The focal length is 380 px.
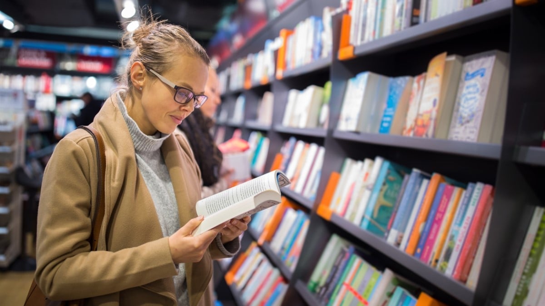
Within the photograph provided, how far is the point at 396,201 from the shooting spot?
5.01 ft

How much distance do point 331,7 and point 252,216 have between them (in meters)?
1.73

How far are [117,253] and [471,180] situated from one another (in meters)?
1.31

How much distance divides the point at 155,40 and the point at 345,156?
1.21 meters

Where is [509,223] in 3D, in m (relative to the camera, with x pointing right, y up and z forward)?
(0.66, -0.20, 1.07)

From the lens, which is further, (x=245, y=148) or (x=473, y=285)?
(x=245, y=148)

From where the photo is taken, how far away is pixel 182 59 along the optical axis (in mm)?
1068

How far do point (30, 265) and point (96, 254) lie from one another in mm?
3879

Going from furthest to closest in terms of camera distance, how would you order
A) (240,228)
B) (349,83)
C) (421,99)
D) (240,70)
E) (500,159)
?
(240,70), (349,83), (421,99), (240,228), (500,159)

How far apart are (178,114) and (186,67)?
0.14m

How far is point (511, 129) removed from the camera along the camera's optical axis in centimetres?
100

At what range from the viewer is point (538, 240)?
1.05 metres

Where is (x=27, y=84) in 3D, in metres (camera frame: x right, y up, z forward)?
(-6.23, 1.74, 9.73)

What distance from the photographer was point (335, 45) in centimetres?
190

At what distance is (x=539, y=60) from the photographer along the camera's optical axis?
101cm

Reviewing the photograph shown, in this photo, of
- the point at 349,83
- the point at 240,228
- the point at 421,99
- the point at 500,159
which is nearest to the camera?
the point at 500,159

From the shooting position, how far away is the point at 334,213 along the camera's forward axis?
1.83 metres

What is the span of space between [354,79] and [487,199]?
89 cm

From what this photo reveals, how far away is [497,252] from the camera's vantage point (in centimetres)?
107

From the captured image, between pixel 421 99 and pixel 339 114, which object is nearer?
pixel 421 99

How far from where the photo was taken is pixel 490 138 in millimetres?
1179

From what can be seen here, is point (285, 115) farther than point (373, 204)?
Yes

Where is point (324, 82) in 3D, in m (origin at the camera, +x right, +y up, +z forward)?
(0.38, 0.51, 2.76)
